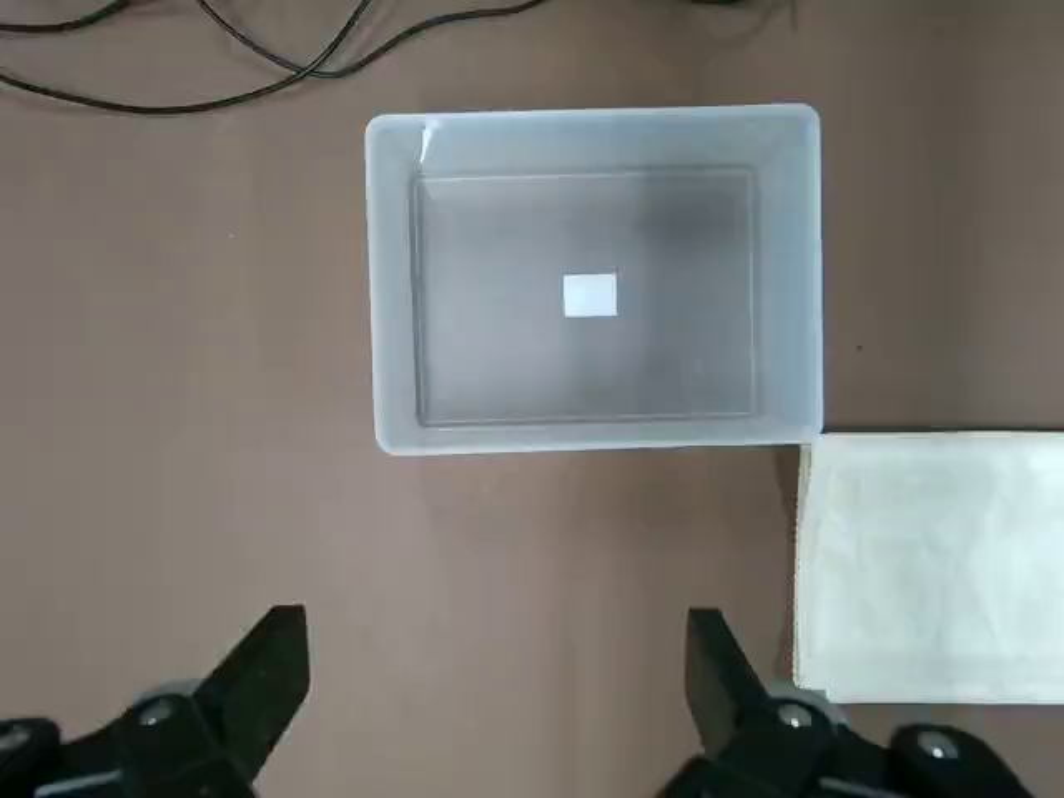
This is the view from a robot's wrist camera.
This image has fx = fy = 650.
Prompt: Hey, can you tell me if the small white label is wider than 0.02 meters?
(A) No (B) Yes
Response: B

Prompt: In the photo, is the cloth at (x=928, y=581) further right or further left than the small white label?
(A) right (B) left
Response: A

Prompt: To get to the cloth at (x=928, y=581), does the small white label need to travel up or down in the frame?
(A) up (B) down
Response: B

